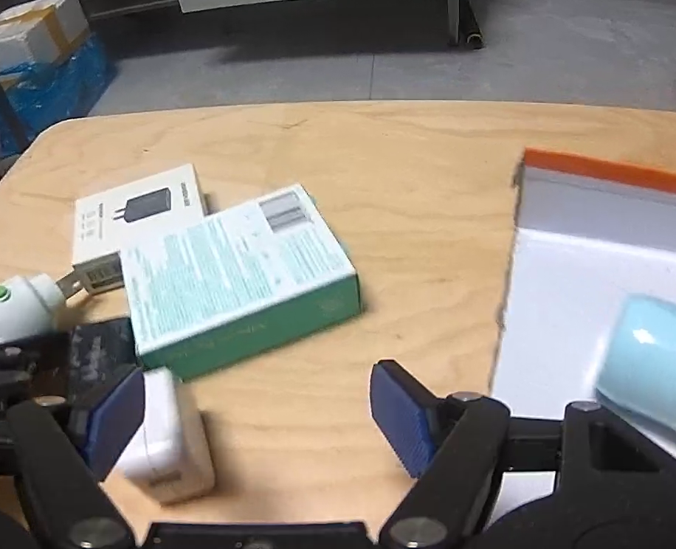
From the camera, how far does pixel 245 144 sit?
0.363 m

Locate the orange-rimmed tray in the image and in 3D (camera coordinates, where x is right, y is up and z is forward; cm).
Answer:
(660, 182), at (15.8, 4.1, 23.1)

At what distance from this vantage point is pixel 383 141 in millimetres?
346

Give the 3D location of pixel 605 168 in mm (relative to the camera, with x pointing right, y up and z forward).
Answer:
(130, 48, 238)

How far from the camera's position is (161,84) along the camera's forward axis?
1.241m

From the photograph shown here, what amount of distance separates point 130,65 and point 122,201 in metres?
1.254

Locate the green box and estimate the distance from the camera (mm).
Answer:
(240,278), 239 mm

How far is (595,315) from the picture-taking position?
0.786 feet

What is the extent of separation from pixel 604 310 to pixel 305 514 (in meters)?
0.162

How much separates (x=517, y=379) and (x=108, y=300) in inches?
8.28

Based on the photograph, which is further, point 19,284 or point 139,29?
point 139,29

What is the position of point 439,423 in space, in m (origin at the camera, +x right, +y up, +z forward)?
(0.020, -0.029, 0.104)

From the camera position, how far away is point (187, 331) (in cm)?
22.2

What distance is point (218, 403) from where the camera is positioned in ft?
0.767

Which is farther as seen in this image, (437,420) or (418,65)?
(418,65)

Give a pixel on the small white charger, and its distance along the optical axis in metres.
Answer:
(173, 437), 0.178 metres

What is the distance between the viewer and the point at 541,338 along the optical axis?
0.236 m

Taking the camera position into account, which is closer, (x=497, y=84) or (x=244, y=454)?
(x=244, y=454)

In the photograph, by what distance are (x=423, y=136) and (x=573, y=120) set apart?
0.355 feet

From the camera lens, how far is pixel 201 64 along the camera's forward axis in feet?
4.212
